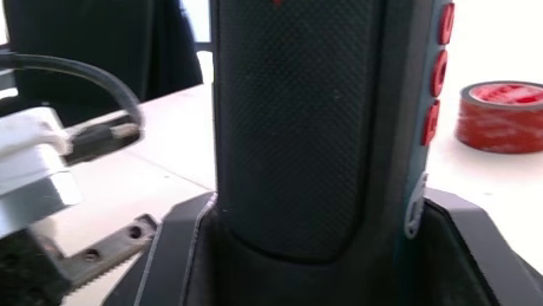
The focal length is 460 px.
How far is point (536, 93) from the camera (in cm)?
46.2
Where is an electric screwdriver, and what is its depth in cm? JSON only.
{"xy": [333, 6], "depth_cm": 5.8}
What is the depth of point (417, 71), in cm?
6.2
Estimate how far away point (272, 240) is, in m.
0.071
